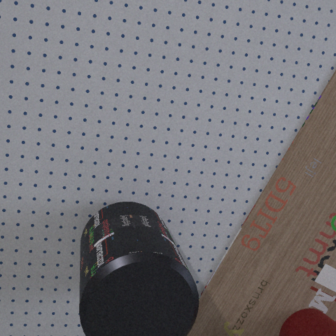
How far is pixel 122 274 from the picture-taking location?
0.837 feet

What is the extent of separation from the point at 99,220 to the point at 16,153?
0.271 feet

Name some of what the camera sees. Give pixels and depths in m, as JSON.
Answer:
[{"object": "can", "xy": [134, 276], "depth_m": 0.257}]

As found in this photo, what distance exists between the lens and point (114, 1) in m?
0.324

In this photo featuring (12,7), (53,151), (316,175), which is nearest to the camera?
(12,7)

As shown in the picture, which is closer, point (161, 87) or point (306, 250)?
point (161, 87)

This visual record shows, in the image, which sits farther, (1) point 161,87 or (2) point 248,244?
(2) point 248,244

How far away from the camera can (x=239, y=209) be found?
38.1 centimetres

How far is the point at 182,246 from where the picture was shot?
0.379m

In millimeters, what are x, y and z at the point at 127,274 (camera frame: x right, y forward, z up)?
(-24, 256, -62)

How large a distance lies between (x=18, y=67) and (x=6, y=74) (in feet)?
0.033

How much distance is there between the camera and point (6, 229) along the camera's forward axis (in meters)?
0.347

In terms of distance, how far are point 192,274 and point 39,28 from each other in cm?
23.8

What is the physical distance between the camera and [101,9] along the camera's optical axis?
0.323 metres

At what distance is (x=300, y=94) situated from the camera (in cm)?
36.8

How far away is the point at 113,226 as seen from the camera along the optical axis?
12.04 inches

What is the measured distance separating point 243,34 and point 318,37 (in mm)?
66

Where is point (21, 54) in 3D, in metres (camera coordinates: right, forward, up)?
(-0.108, 0.320, 0.084)
